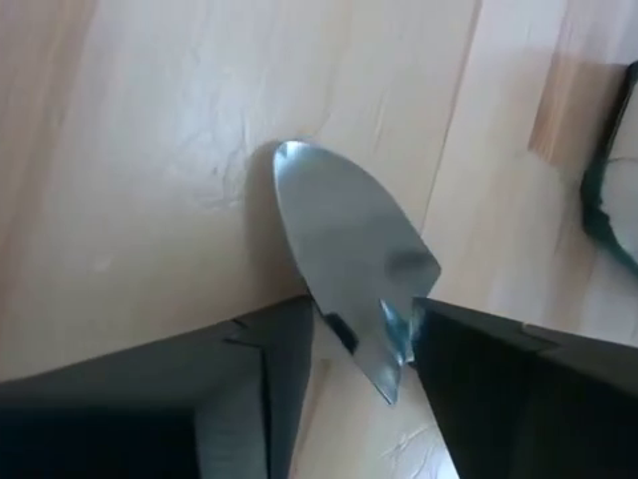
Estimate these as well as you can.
1. Would you say the spot at pixel <355, 293> or the spot at pixel <89, 41> is farther from the camera?
The spot at pixel <355, 293>
2. What's the distance to the spot at pixel <144, 28> from the camera position (cm)?
7.6 cm
3. Give me the depth of the spot at pixel <47, 435>. [cm]
3.6 cm
4. Along the viewing direction, how far away is the spot at pixel <214, 97> (cm)?
8.6 cm
